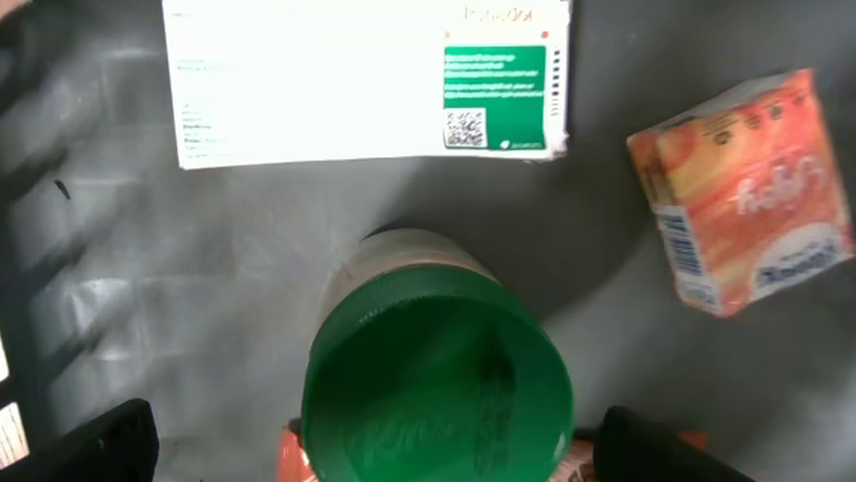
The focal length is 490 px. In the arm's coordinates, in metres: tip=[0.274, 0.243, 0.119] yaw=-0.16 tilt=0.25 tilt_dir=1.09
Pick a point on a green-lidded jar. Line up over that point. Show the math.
Green-lidded jar: at (437, 394)
Where the gripper would land: (371, 421)
Gap right in the image ≈ 0.013 m
Gap up in the image ≈ 0.006 m
Image right, in the arm's axes = (cos(yaw), sin(yaw)) = (cos(-0.16), sin(-0.16)) = (0.987, -0.159)
Image up, in the arm's axes = (-sin(yaw), cos(yaw)) = (0.159, 0.987)
Move = gap right × image right + gap up × image up = 0.013 × (0.987, -0.159) + 0.006 × (0.159, 0.987) = (0.014, 0.004) m
Goal = tip + move = (0.274, 0.243) + (0.014, 0.004) = (0.288, 0.247) m
Length of the move = √(0.014² + 0.004²) = 0.015 m
Lined up already (within 0.02 m)? 0.015 < 0.02, so yes
